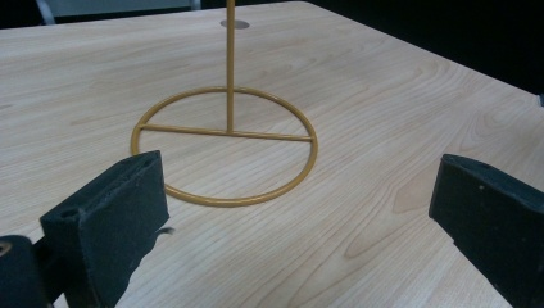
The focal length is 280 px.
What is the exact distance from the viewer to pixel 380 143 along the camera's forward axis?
0.27 meters

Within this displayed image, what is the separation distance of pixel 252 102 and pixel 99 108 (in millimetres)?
146

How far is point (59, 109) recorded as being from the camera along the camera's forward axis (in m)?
0.25

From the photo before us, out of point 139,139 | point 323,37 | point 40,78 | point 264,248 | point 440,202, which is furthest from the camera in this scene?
point 323,37

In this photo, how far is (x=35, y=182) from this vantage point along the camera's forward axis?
19.0 cm

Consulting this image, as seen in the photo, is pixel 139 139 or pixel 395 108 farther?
pixel 395 108

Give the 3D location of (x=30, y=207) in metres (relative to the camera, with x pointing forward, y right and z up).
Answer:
(0.176, -0.154, -0.034)

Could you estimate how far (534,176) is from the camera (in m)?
0.26

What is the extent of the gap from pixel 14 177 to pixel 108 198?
0.19 meters

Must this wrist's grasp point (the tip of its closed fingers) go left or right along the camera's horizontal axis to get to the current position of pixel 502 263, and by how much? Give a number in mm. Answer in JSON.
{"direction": "right", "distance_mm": 48}

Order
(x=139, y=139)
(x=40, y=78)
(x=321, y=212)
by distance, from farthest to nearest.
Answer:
(x=40, y=78)
(x=139, y=139)
(x=321, y=212)

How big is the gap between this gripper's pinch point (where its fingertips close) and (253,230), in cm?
8.3

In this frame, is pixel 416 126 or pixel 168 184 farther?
pixel 416 126

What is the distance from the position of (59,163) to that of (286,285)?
18.6 cm

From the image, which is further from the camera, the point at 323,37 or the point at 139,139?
the point at 323,37

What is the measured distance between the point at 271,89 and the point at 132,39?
0.22 m

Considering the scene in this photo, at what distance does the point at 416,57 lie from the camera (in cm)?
46.0

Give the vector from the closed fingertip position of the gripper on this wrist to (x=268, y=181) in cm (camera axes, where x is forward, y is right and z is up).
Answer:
(10.2, -1.2, -1.4)

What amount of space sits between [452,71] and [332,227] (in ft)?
1.26

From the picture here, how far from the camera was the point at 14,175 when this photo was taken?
193mm

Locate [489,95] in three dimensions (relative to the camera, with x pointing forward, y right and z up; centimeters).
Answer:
(38.0, 29.9, 8.1)

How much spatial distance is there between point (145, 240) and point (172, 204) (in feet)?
0.39

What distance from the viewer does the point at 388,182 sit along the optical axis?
0.23 metres

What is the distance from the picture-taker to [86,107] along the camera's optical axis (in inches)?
10.18

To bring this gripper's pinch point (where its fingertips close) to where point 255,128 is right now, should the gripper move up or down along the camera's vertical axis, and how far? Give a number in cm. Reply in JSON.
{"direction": "up", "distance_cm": 3.1}

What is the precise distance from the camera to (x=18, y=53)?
319mm

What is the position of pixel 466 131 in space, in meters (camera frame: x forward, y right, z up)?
(0.303, 0.213, 0.025)
